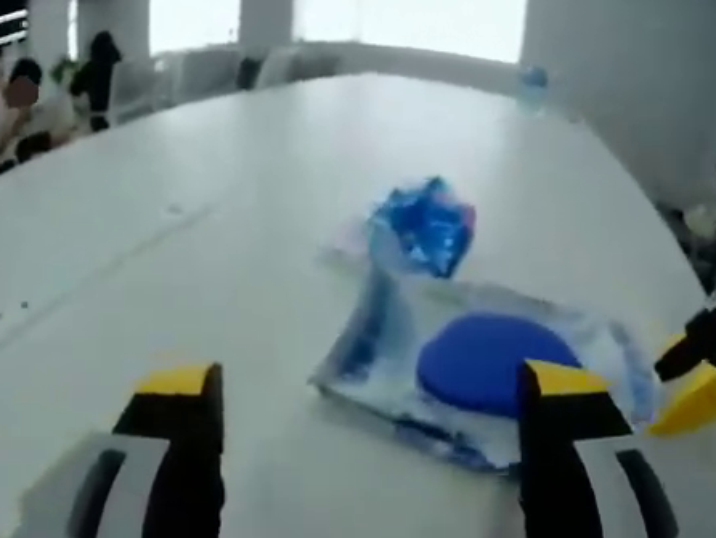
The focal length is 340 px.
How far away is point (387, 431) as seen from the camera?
0.537ft

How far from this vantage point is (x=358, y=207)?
0.355 m

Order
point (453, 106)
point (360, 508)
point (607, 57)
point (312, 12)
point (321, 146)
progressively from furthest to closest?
point (312, 12), point (607, 57), point (453, 106), point (321, 146), point (360, 508)

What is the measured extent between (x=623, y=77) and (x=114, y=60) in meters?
3.275

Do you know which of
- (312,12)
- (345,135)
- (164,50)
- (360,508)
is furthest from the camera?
(164,50)

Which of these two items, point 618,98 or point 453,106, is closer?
point 453,106

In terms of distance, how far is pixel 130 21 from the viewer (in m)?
2.822

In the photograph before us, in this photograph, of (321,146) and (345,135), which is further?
(345,135)

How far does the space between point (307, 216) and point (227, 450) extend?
9.49 inches

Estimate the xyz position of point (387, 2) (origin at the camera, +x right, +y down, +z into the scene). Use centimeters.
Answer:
(19.2, -178.3, 178.3)

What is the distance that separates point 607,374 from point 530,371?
0.133 meters

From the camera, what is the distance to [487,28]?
5.230 feet

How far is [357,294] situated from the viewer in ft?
0.817

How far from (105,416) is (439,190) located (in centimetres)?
33.7

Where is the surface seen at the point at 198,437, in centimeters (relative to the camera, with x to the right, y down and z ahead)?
(-4.1, 4.5, 7.4)

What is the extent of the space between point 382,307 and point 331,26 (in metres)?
2.586

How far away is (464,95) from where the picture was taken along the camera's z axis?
1.214 m

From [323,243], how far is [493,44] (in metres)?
2.076

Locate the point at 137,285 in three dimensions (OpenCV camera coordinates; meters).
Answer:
(-0.177, 0.019, 0.233)

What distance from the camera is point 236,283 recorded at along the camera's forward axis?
24.9 centimetres

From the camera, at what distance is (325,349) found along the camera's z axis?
20.7 cm

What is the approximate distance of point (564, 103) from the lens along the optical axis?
1578 mm

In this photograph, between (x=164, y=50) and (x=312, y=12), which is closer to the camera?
(x=312, y=12)
